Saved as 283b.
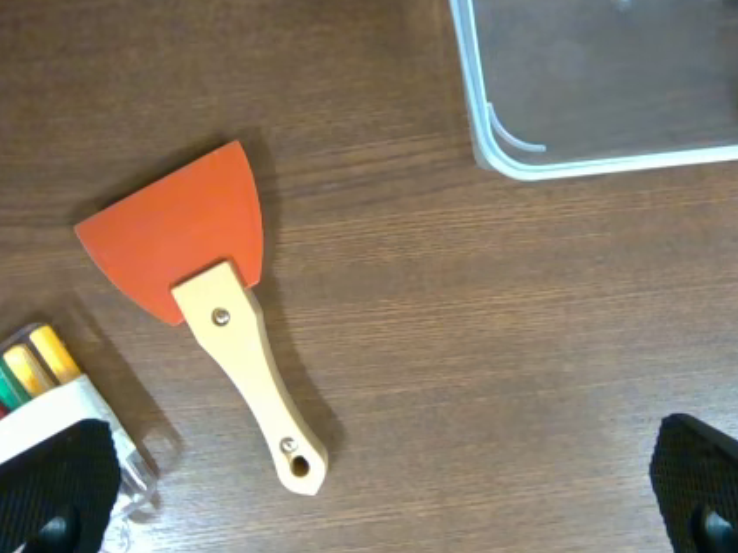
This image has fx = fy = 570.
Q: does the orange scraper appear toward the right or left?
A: left
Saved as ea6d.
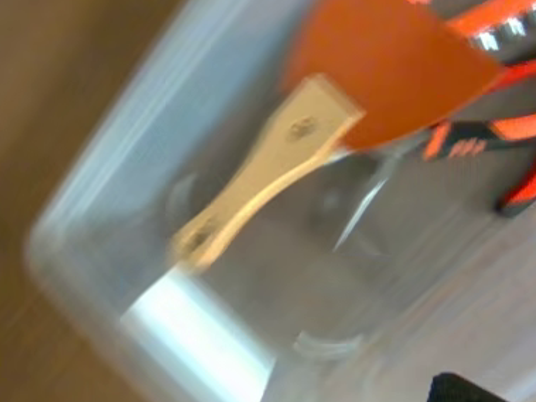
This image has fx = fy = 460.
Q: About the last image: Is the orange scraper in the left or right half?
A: right
